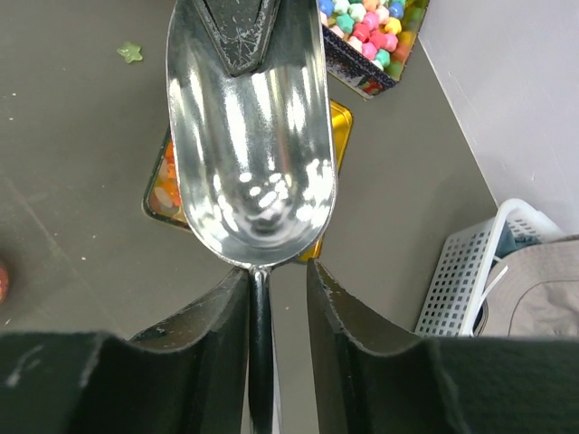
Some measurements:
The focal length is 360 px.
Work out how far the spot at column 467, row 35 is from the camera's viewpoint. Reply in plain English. In camera coordinates, the spot at column 467, row 35 has a depth of 45.8 centimetres.
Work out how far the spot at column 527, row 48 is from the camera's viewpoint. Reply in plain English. In camera coordinates, the spot at column 527, row 48 has a depth of 41.6 centimetres.
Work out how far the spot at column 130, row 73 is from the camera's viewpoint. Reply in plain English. In camera coordinates, the spot at column 130, row 73 has a depth of 33.6 centimetres.
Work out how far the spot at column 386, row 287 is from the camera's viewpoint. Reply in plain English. In camera coordinates, the spot at column 386, row 287 has a depth of 45.3 centimetres.
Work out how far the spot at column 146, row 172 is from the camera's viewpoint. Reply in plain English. In camera coordinates, the spot at column 146, row 172 has a depth of 33.8 centimetres.
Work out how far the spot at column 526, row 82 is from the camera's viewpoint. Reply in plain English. In camera coordinates, the spot at column 526, row 82 has a depth of 43.6 centimetres.
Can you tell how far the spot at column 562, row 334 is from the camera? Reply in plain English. The estimated depth of the spot at column 562, row 334 from the camera is 45.5 centimetres.
